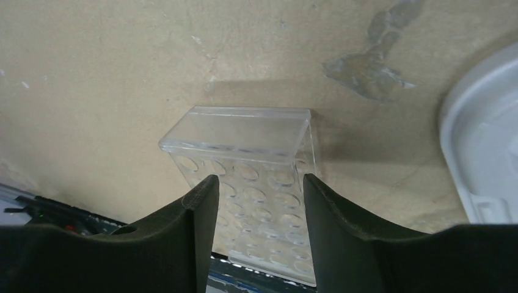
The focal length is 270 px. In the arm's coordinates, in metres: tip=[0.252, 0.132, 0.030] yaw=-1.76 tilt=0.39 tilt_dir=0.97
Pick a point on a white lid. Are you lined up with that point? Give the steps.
White lid: at (479, 111)
Going straight down, the gripper lands at: (261, 177)
Offset right in the picture ~ 0.081 m
Offset up in the picture ~ 0.059 m
Picture right, in the arm's axes = (cos(yaw), sin(yaw)) = (cos(-1.76), sin(-1.76)) = (-0.188, -0.982)
Picture up, in the arm's axes = (-sin(yaw), cos(yaw)) = (0.982, -0.188)
Move = offset right * picture right + offset up * picture up = 0.081 * (-0.188, -0.982) + 0.059 * (0.982, -0.188) = (0.043, -0.091) m
Target = tip + move = (0.252, 0.132) + (0.043, -0.091) = (0.295, 0.041) m
Distance to move = sqrt(0.043**2 + (-0.091)**2) = 0.101 m
Lined up (within 0.02 m)? 0.101 >= 0.02, so no
